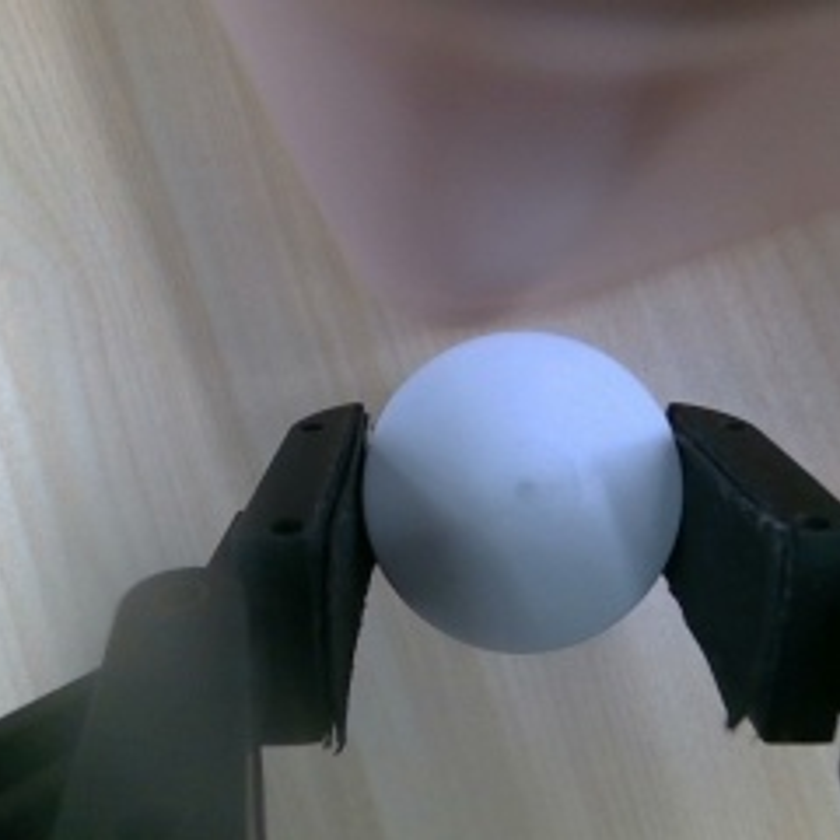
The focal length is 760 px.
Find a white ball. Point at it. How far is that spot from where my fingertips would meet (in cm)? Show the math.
Where the fingertips would meet: at (506, 478), depth ≈ 11.2 cm
White ball: at (523, 460), depth ≈ 9.0 cm
Ahead = object depth - fingertip depth = 9.0 - 11.2 = -2.2 cm
Right of the fingertips ≈ 0.0 cm
Down from the fingertips ≈ -0.4 cm
Straight-line distance = sqrt(ahead^2 + right^2 + down^2) = sqrt((-2.2)^2 + 0.0^2 + (-0.4)^2) = 2.2 cm
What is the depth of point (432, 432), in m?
0.092
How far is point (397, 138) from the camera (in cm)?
14.8
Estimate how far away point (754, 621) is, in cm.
7.6
